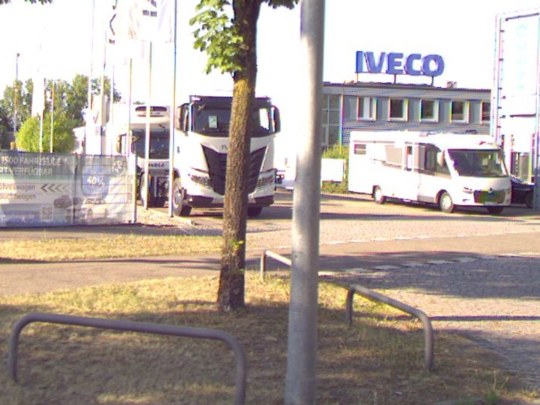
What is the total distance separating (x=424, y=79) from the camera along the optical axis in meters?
49.2

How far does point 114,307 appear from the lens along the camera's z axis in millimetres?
7615

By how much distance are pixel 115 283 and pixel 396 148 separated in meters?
25.1

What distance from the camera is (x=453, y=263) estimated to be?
13.6 metres

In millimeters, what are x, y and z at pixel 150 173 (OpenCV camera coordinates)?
(-3811, -889, 25715)

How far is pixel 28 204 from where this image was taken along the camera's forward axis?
1562 cm

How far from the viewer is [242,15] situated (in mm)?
7863

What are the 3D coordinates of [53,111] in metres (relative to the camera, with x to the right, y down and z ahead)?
(-10.92, -4.43, 39.81)

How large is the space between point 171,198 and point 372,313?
42.1ft

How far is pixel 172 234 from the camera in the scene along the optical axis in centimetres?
1571

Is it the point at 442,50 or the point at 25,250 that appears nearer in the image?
the point at 25,250

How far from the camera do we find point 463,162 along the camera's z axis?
31710mm

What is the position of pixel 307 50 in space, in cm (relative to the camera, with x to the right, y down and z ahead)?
(21, -88, 502)

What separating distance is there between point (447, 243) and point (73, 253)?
7.71 metres

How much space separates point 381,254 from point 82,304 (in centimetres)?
768

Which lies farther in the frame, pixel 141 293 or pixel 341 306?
pixel 341 306

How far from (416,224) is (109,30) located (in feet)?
36.5

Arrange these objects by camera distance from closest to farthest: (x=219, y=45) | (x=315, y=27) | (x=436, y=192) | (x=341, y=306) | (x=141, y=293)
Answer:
1. (x=315, y=27)
2. (x=219, y=45)
3. (x=141, y=293)
4. (x=341, y=306)
5. (x=436, y=192)

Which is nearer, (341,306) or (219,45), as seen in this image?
(219,45)

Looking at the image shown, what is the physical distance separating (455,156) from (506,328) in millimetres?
21861

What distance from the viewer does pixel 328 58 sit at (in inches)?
201

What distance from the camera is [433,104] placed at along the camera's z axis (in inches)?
2145

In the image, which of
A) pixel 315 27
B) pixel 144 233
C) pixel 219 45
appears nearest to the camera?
pixel 315 27
